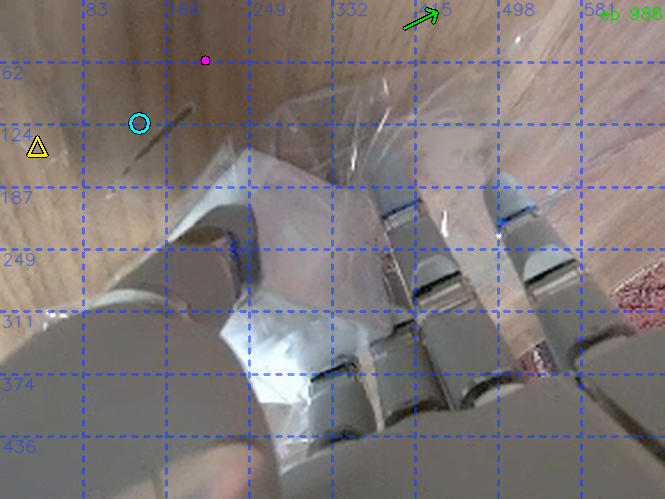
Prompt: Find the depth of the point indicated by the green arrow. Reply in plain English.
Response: Roughly 0.093 meters from the viewpoint.

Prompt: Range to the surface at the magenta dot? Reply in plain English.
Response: 0.084 meters from the camera.

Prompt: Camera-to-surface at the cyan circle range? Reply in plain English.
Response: 0.089 meters.

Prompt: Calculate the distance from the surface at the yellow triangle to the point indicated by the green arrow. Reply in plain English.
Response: Around 0.071 meters.

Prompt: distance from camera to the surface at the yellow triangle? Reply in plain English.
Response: I'd say 0.086 meters.

